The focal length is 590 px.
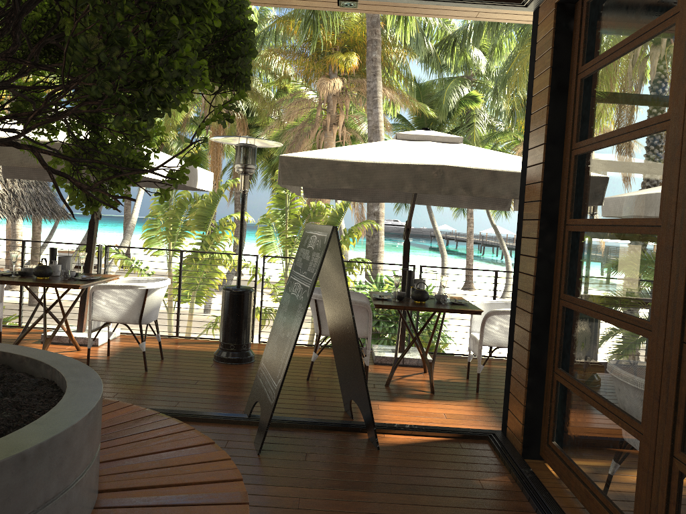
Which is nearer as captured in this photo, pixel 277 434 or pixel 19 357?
pixel 19 357

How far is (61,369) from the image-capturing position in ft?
6.75

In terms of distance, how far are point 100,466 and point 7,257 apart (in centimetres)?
3236

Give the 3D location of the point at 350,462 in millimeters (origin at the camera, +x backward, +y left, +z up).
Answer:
(-3525, -42, -1286)

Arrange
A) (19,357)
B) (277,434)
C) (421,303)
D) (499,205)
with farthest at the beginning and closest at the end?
1. (499,205)
2. (421,303)
3. (277,434)
4. (19,357)

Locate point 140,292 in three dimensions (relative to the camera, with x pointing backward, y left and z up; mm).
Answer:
(-5147, 1756, -403)

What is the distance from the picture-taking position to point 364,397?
3796mm

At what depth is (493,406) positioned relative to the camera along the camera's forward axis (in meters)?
4.83

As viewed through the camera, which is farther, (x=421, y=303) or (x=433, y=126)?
(x=433, y=126)

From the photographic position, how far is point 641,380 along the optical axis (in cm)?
262

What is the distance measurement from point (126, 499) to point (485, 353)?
15829 millimetres

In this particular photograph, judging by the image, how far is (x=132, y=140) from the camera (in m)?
1.26

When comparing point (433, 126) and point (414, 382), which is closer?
point (414, 382)

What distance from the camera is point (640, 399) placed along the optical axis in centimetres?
262

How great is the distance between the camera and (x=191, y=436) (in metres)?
2.39

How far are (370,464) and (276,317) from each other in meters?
1.26

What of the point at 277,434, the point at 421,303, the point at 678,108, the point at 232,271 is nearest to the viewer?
the point at 678,108

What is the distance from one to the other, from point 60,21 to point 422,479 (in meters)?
2.85

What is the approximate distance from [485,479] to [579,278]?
1266mm

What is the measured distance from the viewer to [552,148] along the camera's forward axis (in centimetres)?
367

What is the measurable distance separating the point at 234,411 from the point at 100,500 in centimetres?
252

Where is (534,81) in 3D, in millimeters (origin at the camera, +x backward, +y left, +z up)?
(-3941, -1269, 1087)

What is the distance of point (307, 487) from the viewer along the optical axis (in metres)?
3.16
